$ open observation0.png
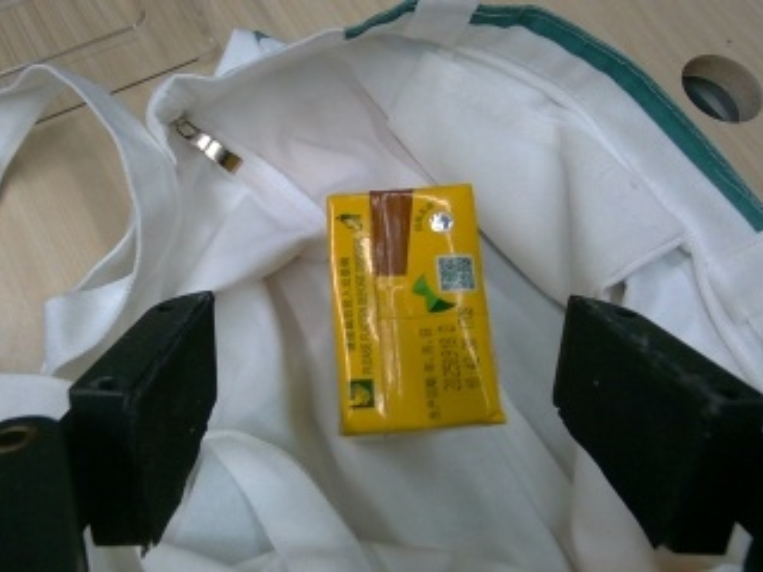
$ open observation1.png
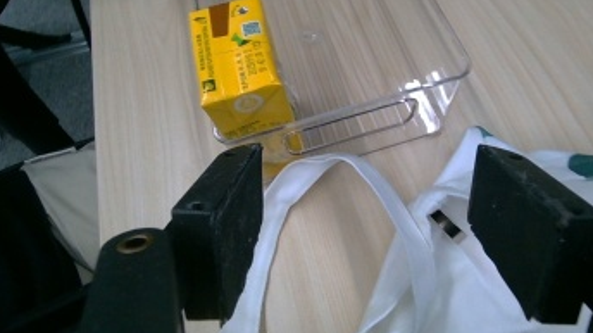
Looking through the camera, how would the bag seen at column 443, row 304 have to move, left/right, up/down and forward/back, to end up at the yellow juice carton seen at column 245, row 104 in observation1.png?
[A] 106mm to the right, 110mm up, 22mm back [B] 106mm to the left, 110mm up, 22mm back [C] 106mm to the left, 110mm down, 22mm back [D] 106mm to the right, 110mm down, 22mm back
[B] 106mm to the left, 110mm up, 22mm back
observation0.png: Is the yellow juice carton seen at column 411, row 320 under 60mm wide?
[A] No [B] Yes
[B] Yes
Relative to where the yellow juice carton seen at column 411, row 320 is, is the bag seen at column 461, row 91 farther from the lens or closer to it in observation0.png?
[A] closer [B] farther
[B] farther
